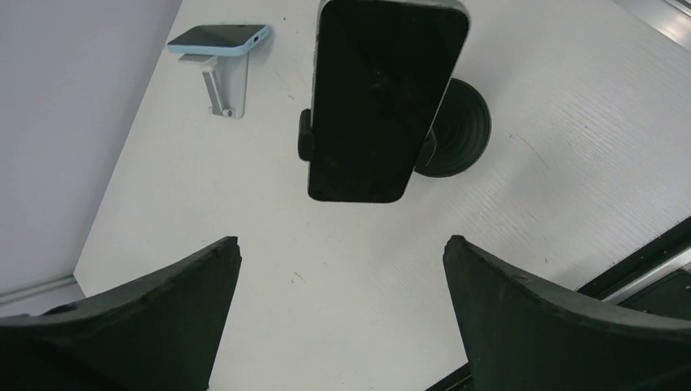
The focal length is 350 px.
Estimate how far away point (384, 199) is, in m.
0.26
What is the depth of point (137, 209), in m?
0.73
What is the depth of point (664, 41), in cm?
30.3
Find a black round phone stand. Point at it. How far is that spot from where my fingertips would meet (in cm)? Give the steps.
Where the fingertips would meet: at (342, 240), depth ≈ 14.9 cm
Black round phone stand: at (456, 140), depth ≈ 39.0 cm
Ahead = object depth - fingertip depth = 39.0 - 14.9 = 24.1 cm
Right of the fingertips ≈ 12.4 cm
Down from the fingertips ≈ -8.2 cm
Straight-line distance = √(ahead² + right² + down²) = √(24.1² + 12.4² + (-8.2)²) = 28.3 cm
